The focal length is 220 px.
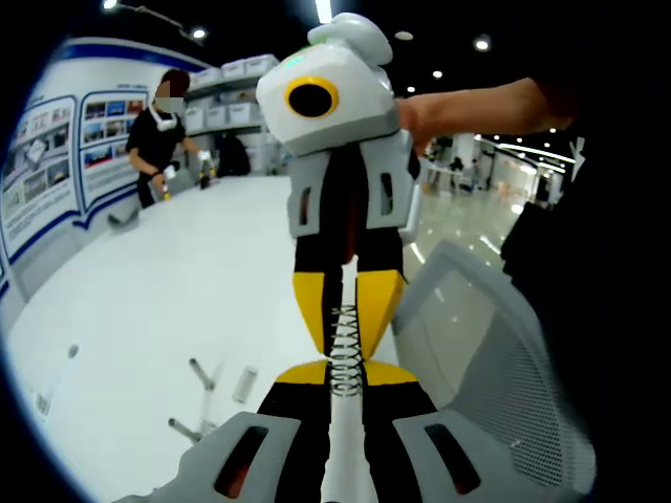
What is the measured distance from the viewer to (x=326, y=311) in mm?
115

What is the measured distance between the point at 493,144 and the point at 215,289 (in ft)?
23.004

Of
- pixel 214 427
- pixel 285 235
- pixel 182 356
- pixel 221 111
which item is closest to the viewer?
pixel 214 427

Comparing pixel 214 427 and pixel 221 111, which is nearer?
pixel 214 427

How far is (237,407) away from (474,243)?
124.56 inches

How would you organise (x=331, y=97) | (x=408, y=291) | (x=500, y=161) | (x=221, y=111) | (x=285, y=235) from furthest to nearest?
(x=500, y=161)
(x=221, y=111)
(x=285, y=235)
(x=408, y=291)
(x=331, y=97)

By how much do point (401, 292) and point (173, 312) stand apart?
1.314 ft

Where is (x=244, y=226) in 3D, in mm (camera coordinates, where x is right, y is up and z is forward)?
(-305, 96, 668)

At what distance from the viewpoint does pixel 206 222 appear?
0.692m

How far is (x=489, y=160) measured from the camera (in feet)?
15.914

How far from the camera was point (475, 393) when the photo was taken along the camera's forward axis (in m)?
0.187

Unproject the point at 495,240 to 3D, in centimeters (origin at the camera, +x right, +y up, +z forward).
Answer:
(239.6, 25.0, 281.8)

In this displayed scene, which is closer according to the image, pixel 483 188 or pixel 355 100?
pixel 355 100

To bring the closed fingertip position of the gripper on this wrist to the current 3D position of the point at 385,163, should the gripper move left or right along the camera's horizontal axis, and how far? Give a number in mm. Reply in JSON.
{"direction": "right", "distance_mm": 22}

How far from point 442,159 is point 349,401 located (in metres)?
6.388

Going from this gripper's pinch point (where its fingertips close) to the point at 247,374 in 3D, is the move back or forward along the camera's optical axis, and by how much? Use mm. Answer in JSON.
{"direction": "forward", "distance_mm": 125}

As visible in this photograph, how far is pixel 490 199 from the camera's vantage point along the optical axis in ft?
14.578

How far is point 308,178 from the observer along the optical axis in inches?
5.29

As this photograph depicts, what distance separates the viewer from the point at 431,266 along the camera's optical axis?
33.7cm

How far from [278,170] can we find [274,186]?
1.647 meters

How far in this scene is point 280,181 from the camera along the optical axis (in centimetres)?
136.2

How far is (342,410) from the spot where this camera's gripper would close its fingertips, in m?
0.160

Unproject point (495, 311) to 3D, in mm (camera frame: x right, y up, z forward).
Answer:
(187, -66, 215)

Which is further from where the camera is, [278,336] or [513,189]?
[513,189]

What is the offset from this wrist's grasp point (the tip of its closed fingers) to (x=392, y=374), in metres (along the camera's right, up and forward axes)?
(0.020, 0.006, -0.028)

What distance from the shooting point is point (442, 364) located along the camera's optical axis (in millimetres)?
253

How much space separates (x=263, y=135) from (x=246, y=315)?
2.053m
